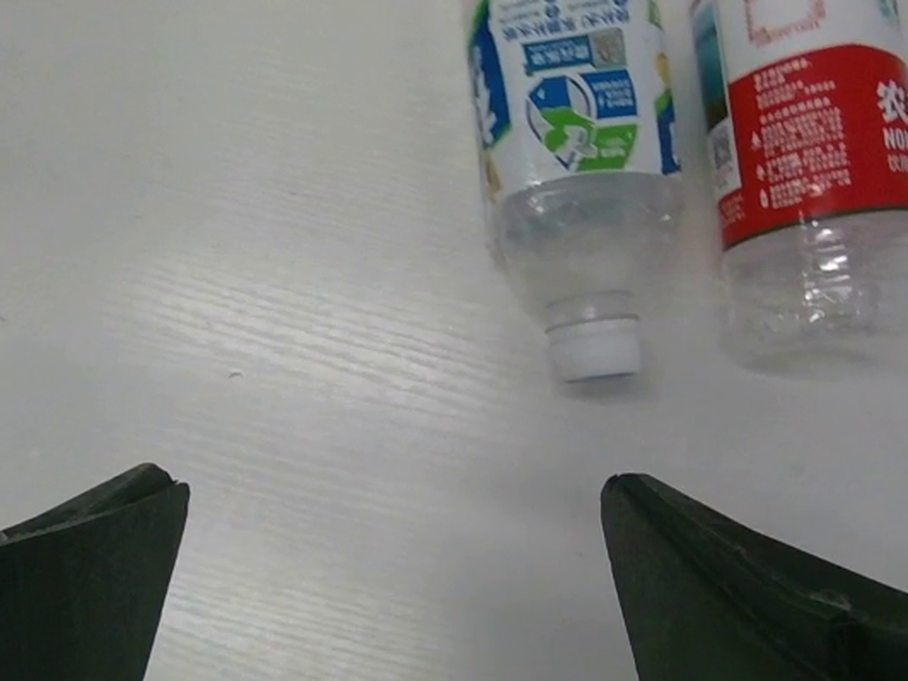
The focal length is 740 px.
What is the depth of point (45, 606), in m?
0.093
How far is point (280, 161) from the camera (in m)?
0.307
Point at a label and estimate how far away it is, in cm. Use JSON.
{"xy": [797, 41], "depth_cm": 22.8}
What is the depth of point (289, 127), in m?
0.308
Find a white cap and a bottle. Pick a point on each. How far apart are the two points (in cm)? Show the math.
White cap: at (596, 345), depth: about 24.6 cm
Bottle: at (565, 41), depth: about 23.3 cm
Offset in the image plane: about 9.7 cm
Depth offset = 24.6 - 23.3 = 1.3 cm
Total distance = sqrt(offset in the image plane^2 + depth offset^2) = sqrt(9.7^2 + 1.3^2) = 9.8 cm
